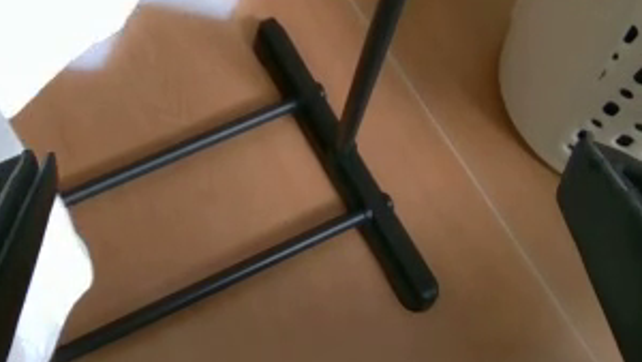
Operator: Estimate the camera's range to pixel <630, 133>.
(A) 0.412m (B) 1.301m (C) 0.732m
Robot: (C)
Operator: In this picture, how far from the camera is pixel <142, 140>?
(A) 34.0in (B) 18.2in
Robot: (A)
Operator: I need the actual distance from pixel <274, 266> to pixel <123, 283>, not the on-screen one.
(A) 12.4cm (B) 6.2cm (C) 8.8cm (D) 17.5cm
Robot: (D)
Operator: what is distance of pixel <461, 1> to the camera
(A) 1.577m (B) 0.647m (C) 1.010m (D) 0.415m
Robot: (C)
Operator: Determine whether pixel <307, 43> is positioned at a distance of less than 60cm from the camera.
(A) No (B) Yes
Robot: (A)
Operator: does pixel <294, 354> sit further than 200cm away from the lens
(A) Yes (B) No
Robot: (B)
